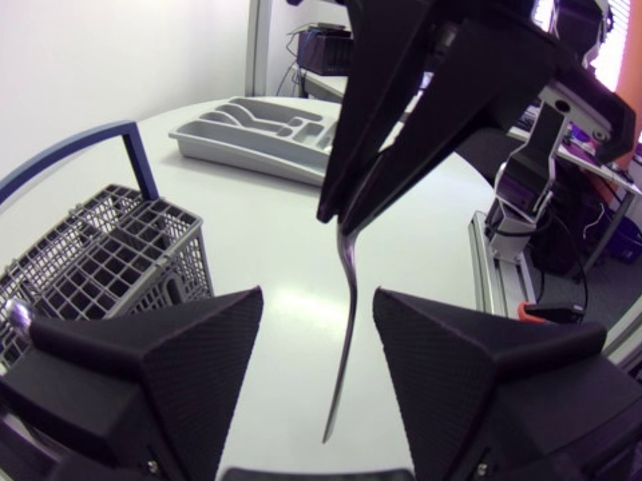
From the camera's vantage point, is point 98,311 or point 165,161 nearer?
point 98,311

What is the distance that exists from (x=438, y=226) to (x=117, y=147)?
0.731 metres

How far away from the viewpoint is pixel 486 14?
6.5 cm

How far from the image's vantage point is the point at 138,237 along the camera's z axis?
9.00 inches

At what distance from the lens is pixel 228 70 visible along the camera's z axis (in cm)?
107.8

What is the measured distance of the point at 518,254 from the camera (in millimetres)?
380

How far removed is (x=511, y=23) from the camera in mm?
62

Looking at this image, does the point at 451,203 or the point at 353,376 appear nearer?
the point at 353,376

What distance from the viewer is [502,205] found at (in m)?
0.383

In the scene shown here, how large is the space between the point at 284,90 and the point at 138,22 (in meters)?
0.972

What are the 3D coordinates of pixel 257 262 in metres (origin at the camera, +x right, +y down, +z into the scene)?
(-0.082, 0.029, 0.388)

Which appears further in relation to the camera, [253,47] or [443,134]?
[253,47]

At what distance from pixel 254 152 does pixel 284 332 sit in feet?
1.076

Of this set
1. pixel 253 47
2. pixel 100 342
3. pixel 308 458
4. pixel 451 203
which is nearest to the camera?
pixel 100 342

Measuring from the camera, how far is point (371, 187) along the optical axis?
0.081m

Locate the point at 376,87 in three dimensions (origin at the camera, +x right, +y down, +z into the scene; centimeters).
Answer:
(1.6, -4.3, 7.6)

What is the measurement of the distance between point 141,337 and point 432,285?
15.50 inches

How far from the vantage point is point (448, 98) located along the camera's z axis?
7.0 cm

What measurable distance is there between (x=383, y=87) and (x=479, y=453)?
9.1cm

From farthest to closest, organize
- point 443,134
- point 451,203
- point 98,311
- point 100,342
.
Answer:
1. point 451,203
2. point 98,311
3. point 443,134
4. point 100,342

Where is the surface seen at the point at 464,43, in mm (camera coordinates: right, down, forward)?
(41, -55, 65)

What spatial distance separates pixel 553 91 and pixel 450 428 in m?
0.110

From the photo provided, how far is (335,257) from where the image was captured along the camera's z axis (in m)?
0.412
